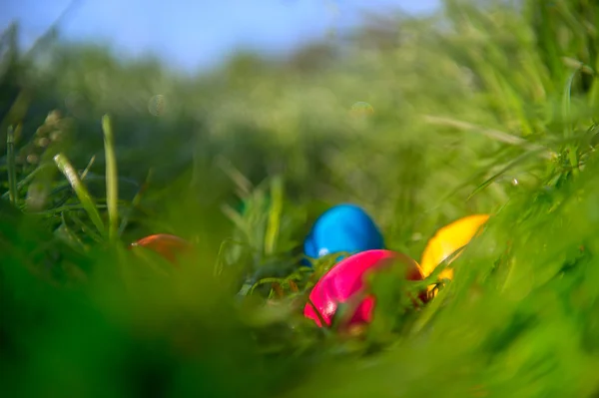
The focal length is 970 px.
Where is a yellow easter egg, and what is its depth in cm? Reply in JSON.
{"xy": [450, 242], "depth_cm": 53.9}
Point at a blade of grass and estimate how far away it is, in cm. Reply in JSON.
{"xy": [489, 134], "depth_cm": 54.6}
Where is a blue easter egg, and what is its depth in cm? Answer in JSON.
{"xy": [342, 232], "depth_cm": 61.7}
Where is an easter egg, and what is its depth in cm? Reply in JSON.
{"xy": [353, 284], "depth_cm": 45.3}
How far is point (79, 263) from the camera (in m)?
0.38
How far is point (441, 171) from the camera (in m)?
0.73
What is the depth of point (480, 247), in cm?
40.7
